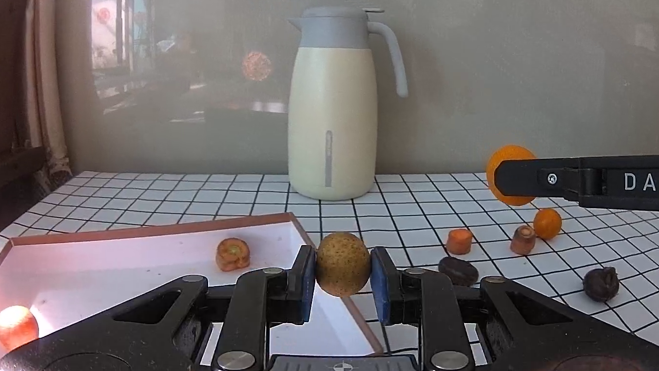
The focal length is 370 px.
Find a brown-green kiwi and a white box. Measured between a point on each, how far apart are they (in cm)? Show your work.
Brown-green kiwi: at (342, 262), depth ≈ 13.5 cm
White box: at (125, 270), depth ≈ 32.0 cm
Offset in the image plane ≈ 23.8 cm
Depth offset = 32.0 - 13.5 = 18.5 cm
Total distance = √(offset in the image plane² + depth offset²) = √(23.8² + 18.5²) = 30.1 cm
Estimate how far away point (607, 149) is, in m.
0.686
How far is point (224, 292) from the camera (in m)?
0.095
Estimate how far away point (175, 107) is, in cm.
60.2
